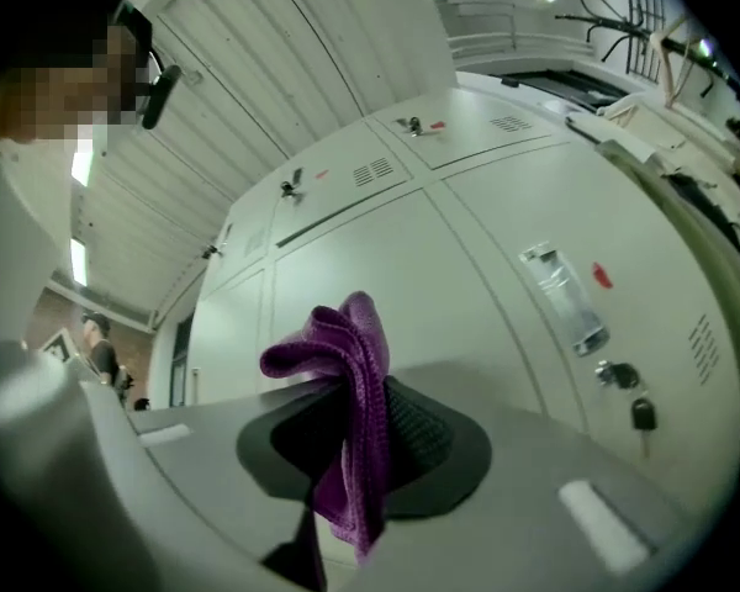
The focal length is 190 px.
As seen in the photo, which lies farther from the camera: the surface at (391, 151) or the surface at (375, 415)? The surface at (391, 151)
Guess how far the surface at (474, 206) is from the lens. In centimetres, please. 19 centimetres
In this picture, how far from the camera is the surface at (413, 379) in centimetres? 15 centimetres
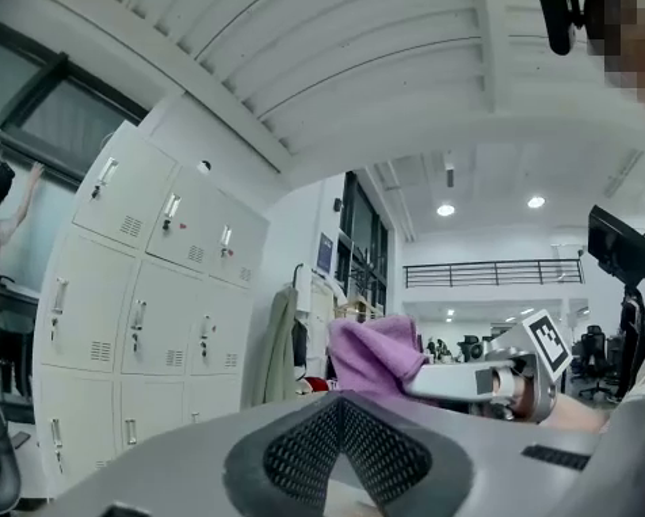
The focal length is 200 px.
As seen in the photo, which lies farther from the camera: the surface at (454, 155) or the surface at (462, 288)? The surface at (462, 288)
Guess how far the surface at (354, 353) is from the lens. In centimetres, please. 15 centimetres
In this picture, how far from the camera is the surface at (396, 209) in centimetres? 564 centimetres
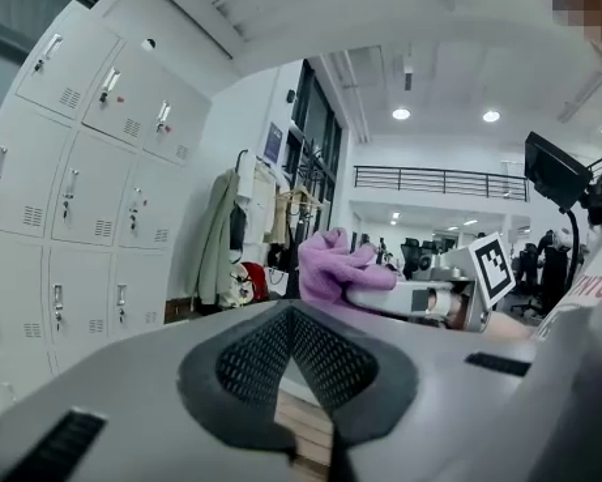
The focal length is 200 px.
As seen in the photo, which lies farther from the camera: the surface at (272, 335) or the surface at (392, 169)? The surface at (392, 169)
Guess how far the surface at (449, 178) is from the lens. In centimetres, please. 508 centimetres
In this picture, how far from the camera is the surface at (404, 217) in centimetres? 641 centimetres
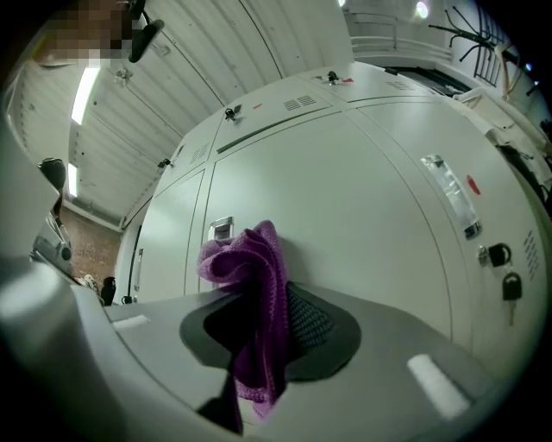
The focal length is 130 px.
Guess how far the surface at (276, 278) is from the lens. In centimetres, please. 10 centimetres
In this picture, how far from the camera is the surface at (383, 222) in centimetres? 10 centimetres
